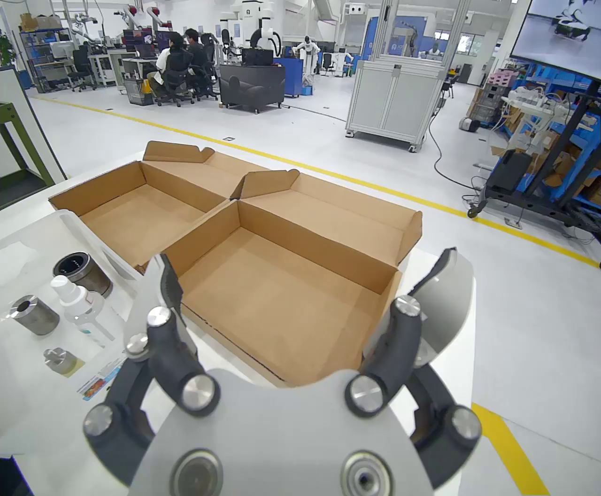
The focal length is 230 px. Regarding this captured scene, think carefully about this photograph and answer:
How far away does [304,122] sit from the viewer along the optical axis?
3.458m

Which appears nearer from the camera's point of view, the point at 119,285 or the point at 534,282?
the point at 119,285

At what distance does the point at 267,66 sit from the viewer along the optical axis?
3.438m

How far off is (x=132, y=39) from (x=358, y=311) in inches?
233.04

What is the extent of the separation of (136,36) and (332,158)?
453.6cm

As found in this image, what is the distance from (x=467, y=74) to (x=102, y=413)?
8.263m

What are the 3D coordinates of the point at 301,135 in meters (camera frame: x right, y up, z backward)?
(0.111, 1.381, -2.953)

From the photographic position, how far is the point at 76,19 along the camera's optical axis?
154.76 inches

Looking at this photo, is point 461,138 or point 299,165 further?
point 461,138

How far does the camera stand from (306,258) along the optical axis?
433mm

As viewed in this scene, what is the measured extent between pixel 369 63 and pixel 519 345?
9.814 feet

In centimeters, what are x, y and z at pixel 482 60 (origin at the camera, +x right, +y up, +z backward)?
(476.4, 445.4, -502.1)

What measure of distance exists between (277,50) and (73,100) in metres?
4.097

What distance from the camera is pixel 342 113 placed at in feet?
13.604

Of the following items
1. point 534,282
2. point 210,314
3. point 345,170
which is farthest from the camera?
point 345,170

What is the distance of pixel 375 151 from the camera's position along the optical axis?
2.656 meters

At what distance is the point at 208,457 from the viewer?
46 mm

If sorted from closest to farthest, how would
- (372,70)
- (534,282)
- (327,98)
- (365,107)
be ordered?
(534,282) → (372,70) → (365,107) → (327,98)

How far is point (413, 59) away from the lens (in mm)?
2296

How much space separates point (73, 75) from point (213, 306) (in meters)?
7.058

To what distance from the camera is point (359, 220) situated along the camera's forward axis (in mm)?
497

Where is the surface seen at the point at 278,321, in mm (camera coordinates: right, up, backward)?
(-23, -126, -338)
